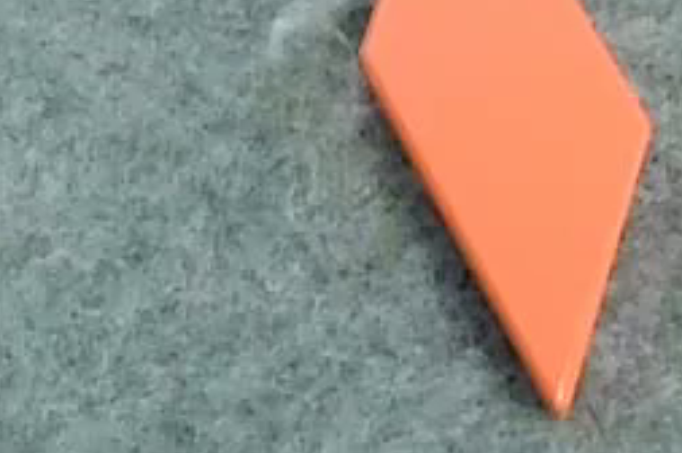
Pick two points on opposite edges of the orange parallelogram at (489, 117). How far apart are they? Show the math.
Actual span ≈ 2.5 cm
Opposite edges: (414, 160), (609, 51)
Apparent span = √((609 − 414)² + (160 − 51)²) = 223 px
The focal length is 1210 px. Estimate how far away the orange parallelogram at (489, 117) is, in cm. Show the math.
Depth = focal length × actual span ÷ apparent span = 1210 × 2.5 ÷ 223 = 13.6 cm
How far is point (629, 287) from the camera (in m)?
0.140
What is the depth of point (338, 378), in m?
0.144
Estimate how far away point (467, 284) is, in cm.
14.4
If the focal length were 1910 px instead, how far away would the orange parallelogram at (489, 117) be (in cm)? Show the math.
Depth = focal length × actual span ÷ apparent span = 1910 × 2.5 ÷ 223 = 21.4 cm
